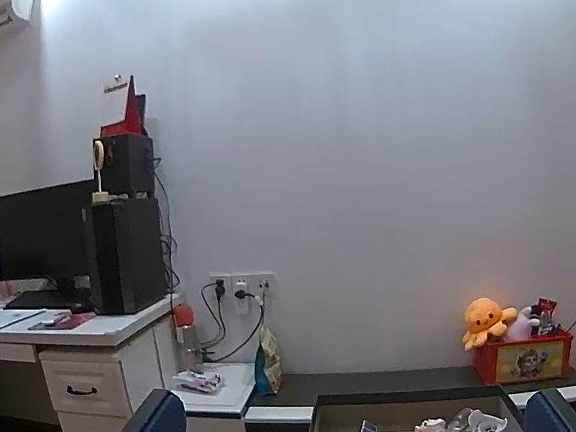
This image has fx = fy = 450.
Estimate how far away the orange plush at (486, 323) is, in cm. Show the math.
Physical size ≈ 15.6 cm
Edges: (478, 346), (495, 302)
Size in the image = √((495 − 478)² + (346 − 302)²) = 47 px
Distance = focal length × physical size ÷ size in the image = 450 × 15.6 ÷ 47 = 149.4 cm
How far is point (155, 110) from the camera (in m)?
1.51
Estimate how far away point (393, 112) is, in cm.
150.8
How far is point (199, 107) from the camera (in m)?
1.51
